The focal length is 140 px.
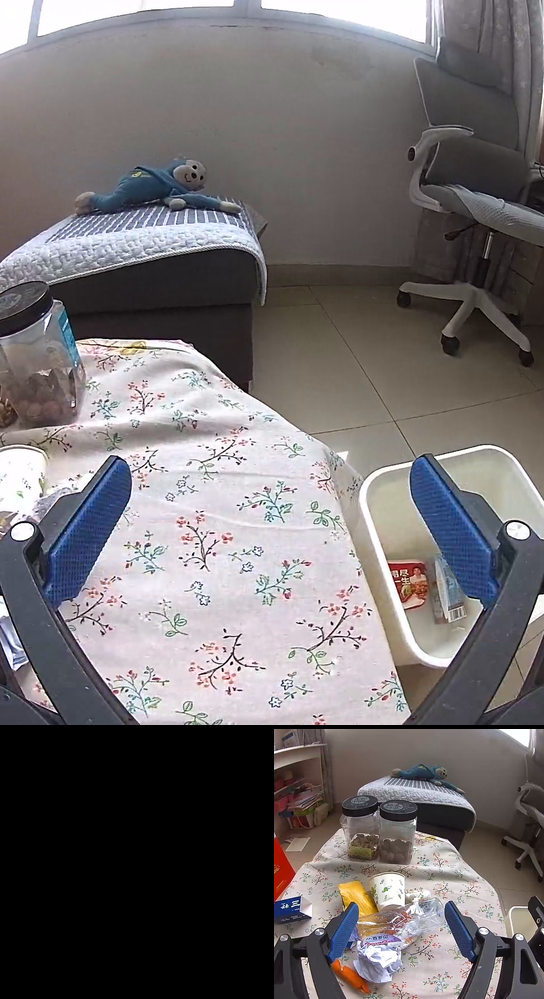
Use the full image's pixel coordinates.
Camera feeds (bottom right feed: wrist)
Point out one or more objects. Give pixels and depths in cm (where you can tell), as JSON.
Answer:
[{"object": "crushed plastic bottle", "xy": [402, 919]}, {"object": "floral tablecloth", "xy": [448, 877], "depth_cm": 37.2}]

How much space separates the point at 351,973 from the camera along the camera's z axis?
0.163m

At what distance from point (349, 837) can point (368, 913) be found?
202 millimetres

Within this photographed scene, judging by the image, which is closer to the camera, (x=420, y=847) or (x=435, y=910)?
(x=435, y=910)

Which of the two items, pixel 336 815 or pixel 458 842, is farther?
pixel 336 815

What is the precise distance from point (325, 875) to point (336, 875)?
3.8 cm

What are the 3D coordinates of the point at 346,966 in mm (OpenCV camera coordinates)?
(-110, 184, 176)

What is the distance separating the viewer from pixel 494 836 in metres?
1.196

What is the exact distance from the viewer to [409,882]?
0.351 metres

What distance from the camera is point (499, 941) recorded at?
0.063m

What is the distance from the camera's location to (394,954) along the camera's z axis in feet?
0.573

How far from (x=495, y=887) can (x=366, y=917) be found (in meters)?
0.793

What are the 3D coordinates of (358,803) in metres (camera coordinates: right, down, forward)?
(-0.121, -0.149, 0.294)

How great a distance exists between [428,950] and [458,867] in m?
0.258

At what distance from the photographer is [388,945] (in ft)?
0.631

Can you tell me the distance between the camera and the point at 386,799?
1.820 ft

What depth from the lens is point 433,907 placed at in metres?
0.232

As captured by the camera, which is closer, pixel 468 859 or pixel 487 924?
pixel 487 924
